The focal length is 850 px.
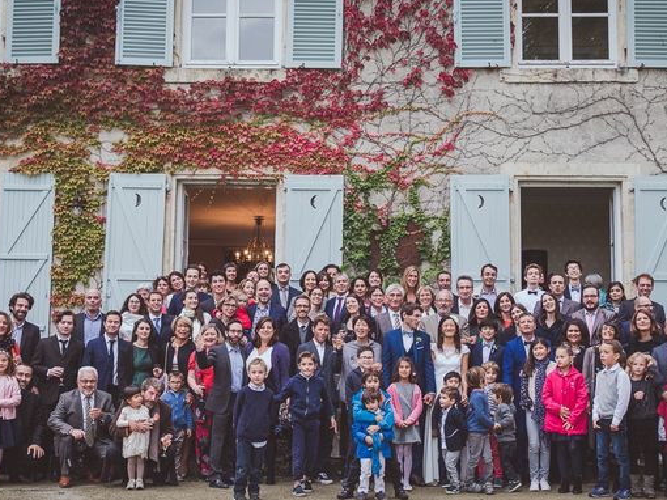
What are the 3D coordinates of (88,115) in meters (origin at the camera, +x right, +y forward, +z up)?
(-2.87, 10.06, 1.57)

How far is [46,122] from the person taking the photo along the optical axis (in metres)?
10.1

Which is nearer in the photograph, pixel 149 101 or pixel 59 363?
pixel 59 363

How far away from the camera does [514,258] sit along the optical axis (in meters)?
9.73

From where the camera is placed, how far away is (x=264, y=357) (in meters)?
7.49

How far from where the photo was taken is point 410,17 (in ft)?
33.1

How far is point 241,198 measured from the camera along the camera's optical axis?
44.2 ft

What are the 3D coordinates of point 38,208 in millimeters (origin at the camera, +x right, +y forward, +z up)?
(-3407, 9947, 476)

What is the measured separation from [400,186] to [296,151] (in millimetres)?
1292

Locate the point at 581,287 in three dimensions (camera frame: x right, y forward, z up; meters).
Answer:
(2.51, 8.53, -0.38)

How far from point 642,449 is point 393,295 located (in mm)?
2562

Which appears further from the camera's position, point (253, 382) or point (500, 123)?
point (500, 123)

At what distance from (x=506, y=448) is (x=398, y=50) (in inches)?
197

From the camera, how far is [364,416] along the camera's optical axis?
6776 millimetres

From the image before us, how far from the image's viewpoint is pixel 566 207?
589 inches

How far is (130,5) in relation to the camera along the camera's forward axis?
1018cm

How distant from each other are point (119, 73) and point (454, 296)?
479cm

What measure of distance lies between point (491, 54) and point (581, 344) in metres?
4.05

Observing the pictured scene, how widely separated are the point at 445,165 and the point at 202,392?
4088mm

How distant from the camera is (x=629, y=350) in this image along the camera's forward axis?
7377 millimetres

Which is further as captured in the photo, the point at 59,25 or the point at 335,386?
the point at 59,25
